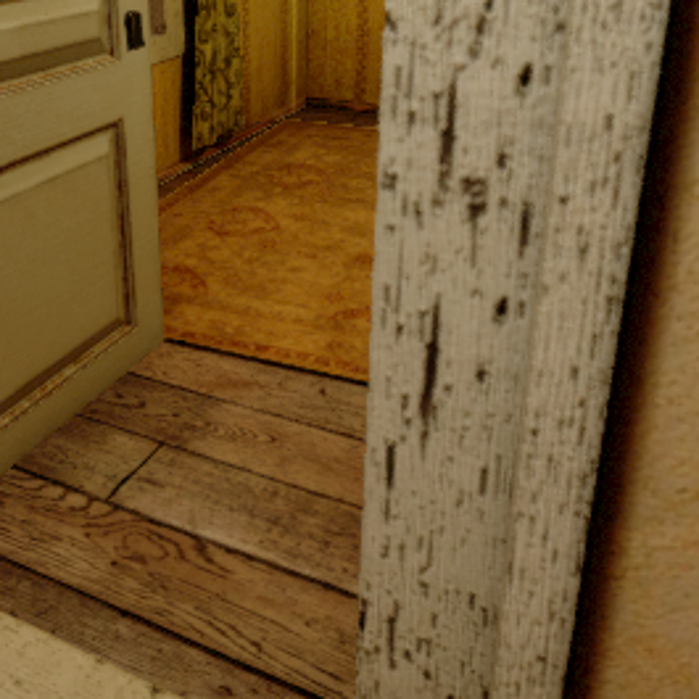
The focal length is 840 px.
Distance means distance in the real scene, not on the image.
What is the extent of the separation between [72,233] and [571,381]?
1607 mm

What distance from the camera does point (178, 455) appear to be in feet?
7.11

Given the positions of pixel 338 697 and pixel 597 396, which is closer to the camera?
pixel 597 396

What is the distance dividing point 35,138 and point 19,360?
20.8 inches

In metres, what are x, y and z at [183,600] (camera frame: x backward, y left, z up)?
(-1.78, 0.34, -0.48)

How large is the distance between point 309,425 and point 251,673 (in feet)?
2.50

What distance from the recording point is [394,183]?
73cm

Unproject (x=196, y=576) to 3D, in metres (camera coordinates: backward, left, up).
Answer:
(-1.84, 0.33, -0.45)

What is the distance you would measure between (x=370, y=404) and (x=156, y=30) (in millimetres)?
3301

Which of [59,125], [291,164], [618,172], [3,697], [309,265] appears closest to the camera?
[618,172]

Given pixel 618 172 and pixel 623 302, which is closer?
pixel 618 172

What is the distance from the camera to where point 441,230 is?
73cm

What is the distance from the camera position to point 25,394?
6.68 feet

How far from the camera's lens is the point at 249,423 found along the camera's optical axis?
2.30 m

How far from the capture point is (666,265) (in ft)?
2.26

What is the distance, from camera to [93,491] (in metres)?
2.03

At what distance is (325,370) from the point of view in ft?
8.26

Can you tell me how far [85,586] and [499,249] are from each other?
4.52 ft

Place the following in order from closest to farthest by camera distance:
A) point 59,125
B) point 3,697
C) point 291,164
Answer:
point 3,697 < point 59,125 < point 291,164

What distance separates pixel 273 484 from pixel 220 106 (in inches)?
101

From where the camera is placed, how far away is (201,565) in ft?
6.11

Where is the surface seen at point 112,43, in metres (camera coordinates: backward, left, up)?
(-1.99, 0.60, 0.78)

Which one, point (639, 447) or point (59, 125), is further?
point (59, 125)
